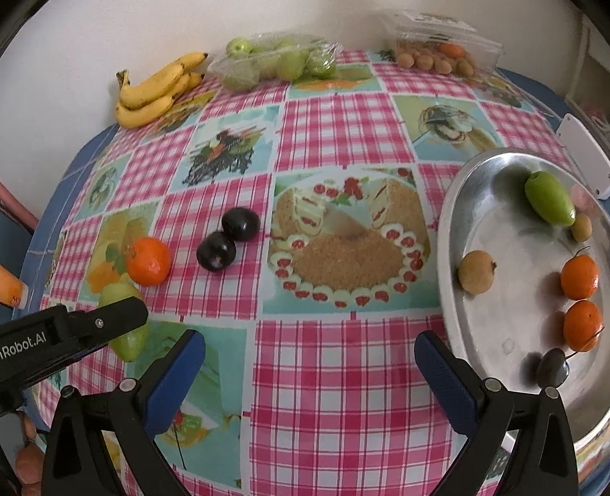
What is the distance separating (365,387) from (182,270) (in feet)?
0.512

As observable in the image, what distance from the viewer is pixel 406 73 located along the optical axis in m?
0.262

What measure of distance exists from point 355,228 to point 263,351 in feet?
0.330

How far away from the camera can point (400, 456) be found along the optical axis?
0.094 metres

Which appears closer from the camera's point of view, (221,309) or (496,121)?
(221,309)

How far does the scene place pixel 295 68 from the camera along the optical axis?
265 mm

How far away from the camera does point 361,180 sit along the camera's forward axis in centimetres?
18.4

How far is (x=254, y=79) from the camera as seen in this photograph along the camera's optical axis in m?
0.278

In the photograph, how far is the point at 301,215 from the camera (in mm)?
180

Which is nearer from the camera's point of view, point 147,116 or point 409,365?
point 409,365

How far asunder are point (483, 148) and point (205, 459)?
345mm

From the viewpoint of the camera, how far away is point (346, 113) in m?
0.228

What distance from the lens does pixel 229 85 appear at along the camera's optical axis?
0.285 m

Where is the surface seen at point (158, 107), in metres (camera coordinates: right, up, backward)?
(-0.256, 0.250, -0.326)

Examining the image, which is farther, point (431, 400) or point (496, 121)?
point (496, 121)

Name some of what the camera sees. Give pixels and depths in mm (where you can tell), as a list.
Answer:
- green fruit (550, 200)
- dark plum (554, 369)
- brown round fruit (476, 272): 117 mm

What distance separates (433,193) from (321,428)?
0.178 m

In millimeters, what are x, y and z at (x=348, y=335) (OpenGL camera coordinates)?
(25, -50, -136)
